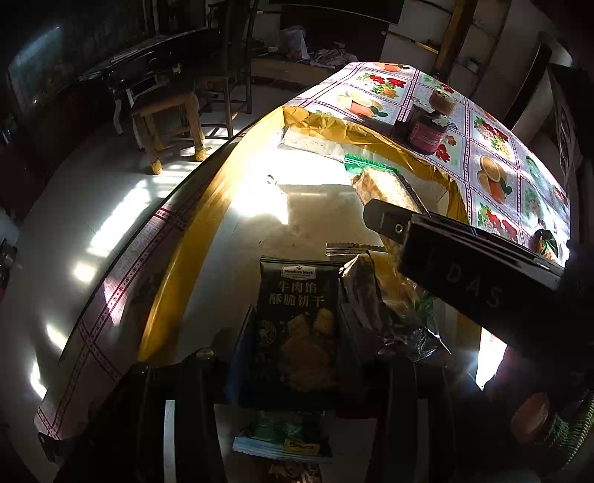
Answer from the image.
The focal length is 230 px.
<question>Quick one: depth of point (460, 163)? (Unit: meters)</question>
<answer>0.258 m</answer>
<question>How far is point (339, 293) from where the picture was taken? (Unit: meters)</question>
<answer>0.127 m</answer>
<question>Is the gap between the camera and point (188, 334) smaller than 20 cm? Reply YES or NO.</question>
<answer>YES</answer>
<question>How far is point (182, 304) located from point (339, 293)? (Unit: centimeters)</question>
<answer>8.8 cm</answer>
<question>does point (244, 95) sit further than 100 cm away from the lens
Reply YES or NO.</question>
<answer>YES</answer>
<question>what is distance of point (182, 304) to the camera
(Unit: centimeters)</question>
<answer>11.0 cm</answer>
